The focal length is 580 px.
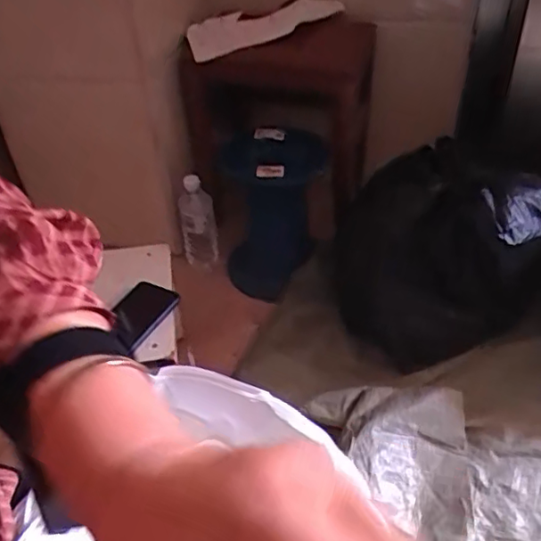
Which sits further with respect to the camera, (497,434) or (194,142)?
(194,142)

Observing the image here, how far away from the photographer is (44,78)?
1020 mm

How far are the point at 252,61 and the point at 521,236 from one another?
612mm

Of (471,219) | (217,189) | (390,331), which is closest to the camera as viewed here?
(471,219)

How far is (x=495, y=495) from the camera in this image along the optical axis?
0.860 m

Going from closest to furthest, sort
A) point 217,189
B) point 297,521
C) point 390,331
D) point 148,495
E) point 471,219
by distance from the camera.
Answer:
point 297,521, point 148,495, point 471,219, point 390,331, point 217,189

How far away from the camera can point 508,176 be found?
0.902 m

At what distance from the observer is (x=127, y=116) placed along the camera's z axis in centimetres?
101.4

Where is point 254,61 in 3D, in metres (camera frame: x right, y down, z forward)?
(-0.032, -0.413, 1.160)

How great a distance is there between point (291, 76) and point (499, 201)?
18.06 inches

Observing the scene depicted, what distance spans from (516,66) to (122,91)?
751 millimetres

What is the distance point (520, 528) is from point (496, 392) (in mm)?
222

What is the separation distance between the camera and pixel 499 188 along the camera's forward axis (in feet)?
2.924

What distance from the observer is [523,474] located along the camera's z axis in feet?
2.894

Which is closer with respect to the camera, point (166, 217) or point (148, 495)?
point (148, 495)

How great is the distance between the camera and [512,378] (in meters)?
0.982

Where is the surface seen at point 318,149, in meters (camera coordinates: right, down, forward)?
(0.087, -0.218, 1.056)

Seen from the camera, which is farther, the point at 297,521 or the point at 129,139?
the point at 129,139

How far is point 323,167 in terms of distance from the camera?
1.059 meters

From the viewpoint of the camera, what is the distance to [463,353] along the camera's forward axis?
1.010 metres

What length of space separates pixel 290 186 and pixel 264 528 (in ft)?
2.958

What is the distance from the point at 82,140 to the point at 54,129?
54 mm

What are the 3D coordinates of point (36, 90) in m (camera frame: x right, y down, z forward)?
(-0.414, -0.318, 1.036)
